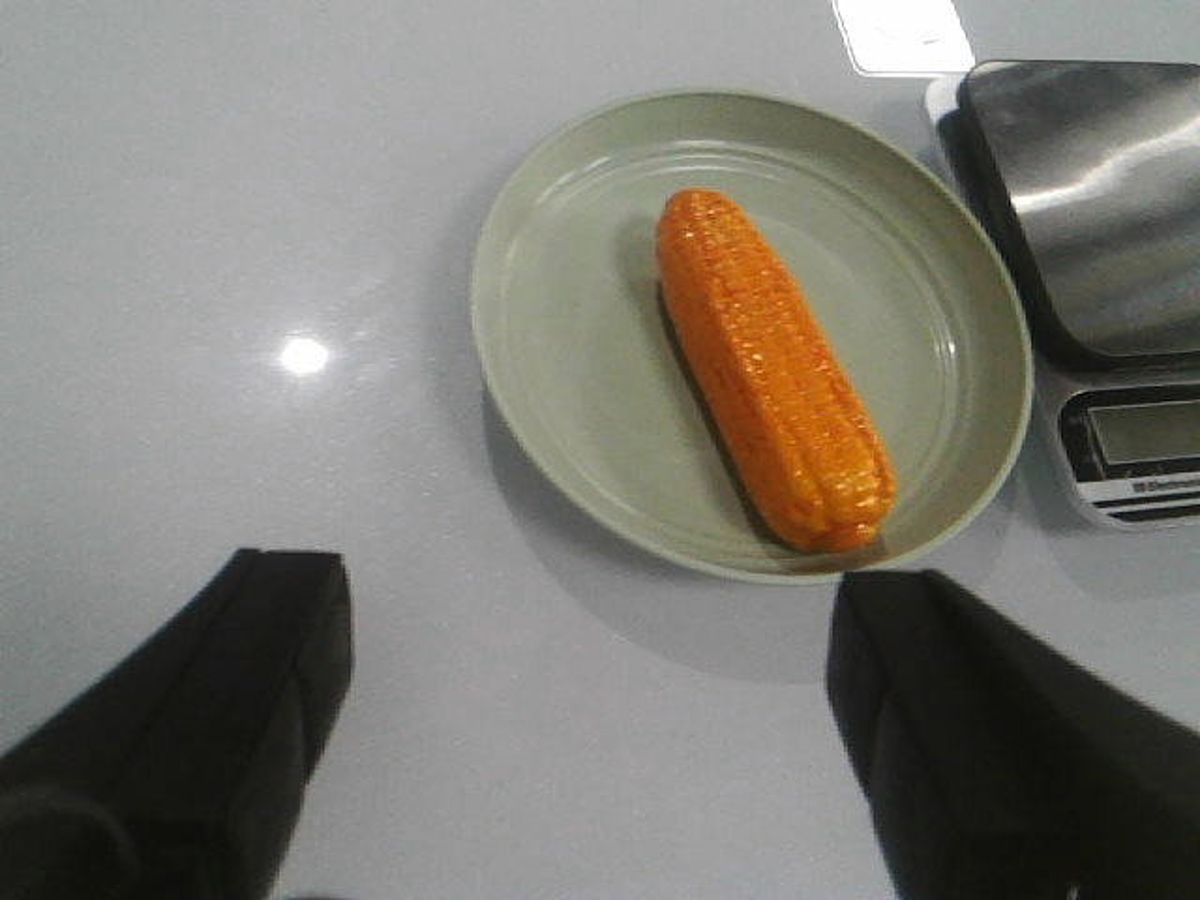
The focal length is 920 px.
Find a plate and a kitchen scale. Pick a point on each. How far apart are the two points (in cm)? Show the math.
Plate: pixel (906, 282), depth ≈ 35.7 cm
Kitchen scale: pixel (1073, 158), depth ≈ 35.9 cm
Difference in the image plane ≈ 8.1 cm
Depth difference = 35.9 - 35.7 = 0.2 cm
Total distance = √(difference in the image plane² + depth difference²) = √(8.1² + 0.2²) = 8.1 cm
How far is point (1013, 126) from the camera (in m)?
0.362
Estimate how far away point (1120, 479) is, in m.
0.314
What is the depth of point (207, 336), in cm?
31.1
